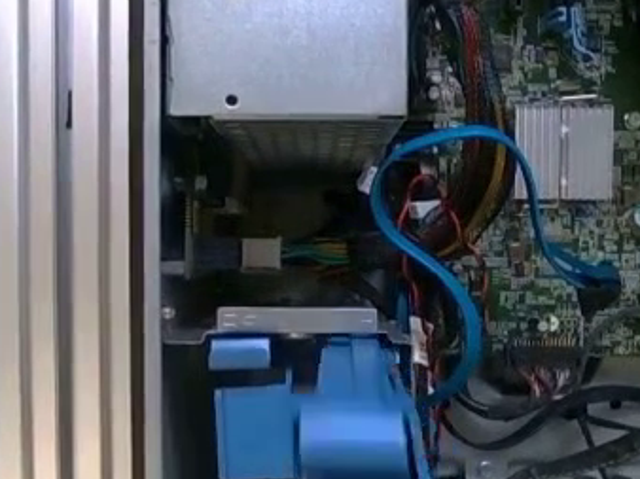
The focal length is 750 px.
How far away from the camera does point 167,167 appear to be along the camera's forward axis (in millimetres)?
205

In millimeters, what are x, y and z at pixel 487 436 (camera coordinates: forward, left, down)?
(349, -78, 92)

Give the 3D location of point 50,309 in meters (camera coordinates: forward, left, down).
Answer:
(0.356, 0.130, 0.034)

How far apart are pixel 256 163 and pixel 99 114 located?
0.351 ft

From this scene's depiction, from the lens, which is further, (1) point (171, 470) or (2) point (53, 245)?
(2) point (53, 245)

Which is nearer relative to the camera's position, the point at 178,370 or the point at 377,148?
the point at 178,370

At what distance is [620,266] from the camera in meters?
0.343

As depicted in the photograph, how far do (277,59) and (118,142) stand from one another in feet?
0.605

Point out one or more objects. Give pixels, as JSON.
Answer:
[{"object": "blue carrier", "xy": [349, 464]}, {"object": "loose blue disk wire", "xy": [468, 324]}]

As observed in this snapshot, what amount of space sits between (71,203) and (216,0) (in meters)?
0.192

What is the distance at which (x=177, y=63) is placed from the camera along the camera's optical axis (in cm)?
19.6

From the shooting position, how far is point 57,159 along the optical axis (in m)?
0.359

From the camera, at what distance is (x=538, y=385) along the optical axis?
1.102 ft

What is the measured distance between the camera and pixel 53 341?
35.6 centimetres

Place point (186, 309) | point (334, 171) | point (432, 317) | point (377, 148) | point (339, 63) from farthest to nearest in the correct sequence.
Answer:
point (334, 171) > point (432, 317) > point (377, 148) > point (186, 309) > point (339, 63)

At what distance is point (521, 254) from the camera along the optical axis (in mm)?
340

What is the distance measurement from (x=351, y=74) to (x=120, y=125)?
194mm

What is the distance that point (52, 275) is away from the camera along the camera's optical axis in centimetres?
35.7
